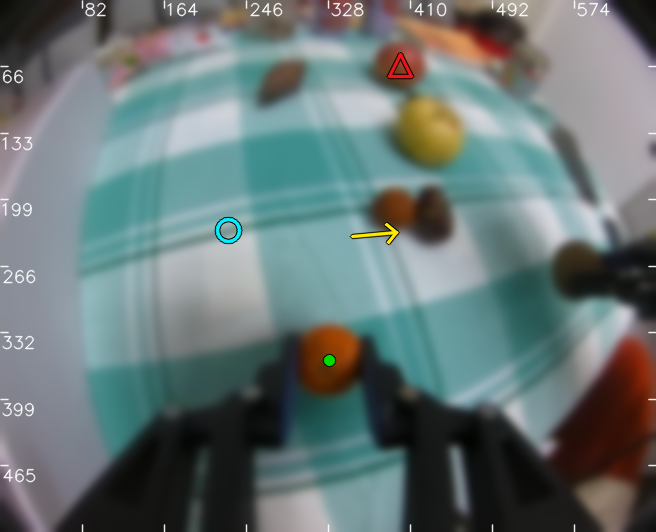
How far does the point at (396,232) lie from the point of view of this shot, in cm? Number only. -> 19.0
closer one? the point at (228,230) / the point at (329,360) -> point at (329,360)
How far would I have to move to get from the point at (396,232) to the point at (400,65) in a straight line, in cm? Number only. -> 22.1
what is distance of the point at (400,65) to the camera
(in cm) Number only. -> 23.7
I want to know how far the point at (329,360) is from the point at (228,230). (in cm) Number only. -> 11.9
